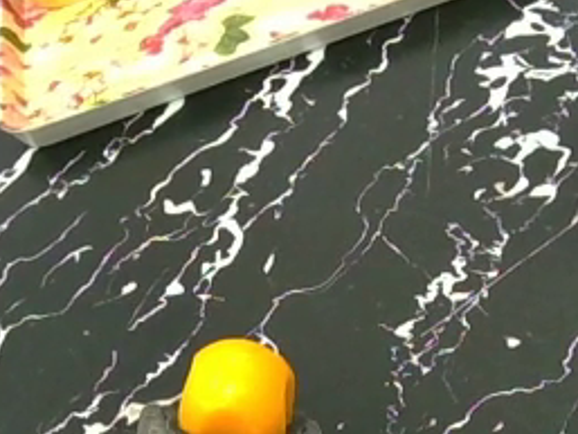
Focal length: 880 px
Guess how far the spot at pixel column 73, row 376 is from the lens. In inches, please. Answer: around 13.0 in
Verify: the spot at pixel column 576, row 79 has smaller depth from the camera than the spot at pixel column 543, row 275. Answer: no
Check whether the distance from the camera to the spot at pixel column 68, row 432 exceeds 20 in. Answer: no
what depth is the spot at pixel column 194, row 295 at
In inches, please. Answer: around 13.6 in
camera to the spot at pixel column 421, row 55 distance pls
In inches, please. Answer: around 16.8 in
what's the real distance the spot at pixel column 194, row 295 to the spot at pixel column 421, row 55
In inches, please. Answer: around 6.6 in
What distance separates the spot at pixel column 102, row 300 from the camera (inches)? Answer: around 14.0 in
